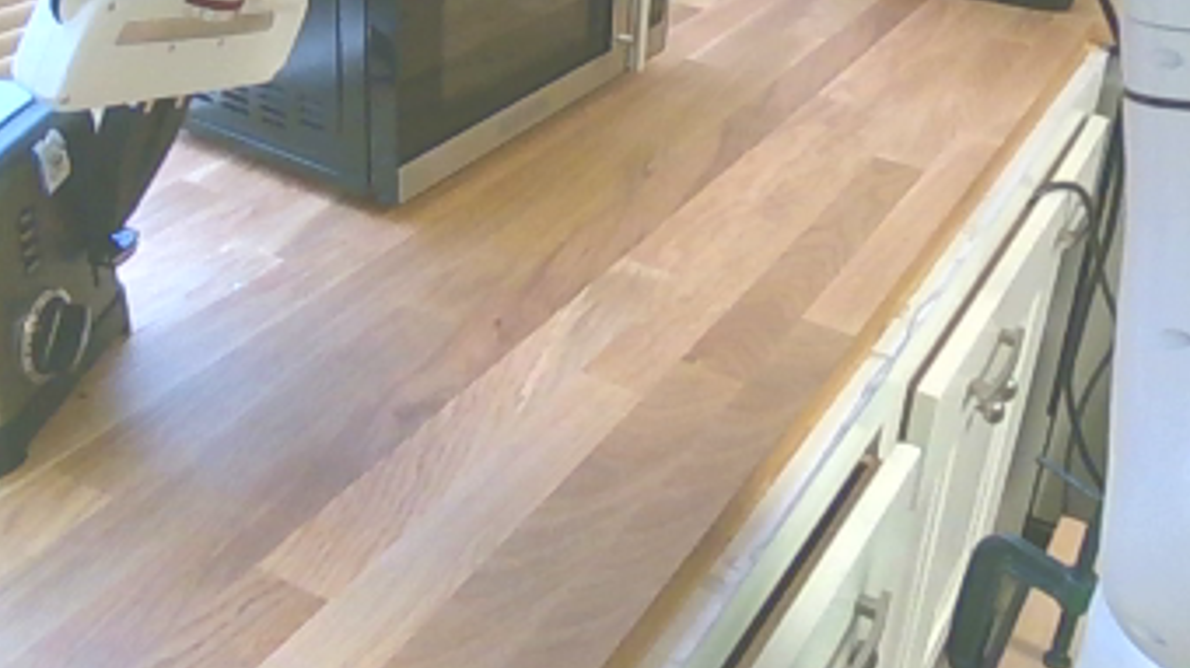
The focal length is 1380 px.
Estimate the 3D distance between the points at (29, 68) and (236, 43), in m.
0.141
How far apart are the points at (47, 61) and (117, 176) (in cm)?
12.0
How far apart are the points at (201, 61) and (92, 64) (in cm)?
9.0
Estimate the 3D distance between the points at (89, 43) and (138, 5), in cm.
3.5
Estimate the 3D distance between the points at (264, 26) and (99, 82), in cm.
13.7
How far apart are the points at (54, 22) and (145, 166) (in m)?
0.140
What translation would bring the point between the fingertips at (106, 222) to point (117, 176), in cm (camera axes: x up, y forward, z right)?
2.8, -2.5, 1.8
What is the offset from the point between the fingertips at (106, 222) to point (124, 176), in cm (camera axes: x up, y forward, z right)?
2.8, -2.5, 2.2
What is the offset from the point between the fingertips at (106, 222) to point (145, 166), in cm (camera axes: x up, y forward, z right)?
3.5, -1.2, 2.9
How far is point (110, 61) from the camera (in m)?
0.755
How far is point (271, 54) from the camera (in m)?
0.894
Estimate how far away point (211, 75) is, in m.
0.846
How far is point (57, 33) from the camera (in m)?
0.725
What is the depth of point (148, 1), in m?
0.759
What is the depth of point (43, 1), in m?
0.727
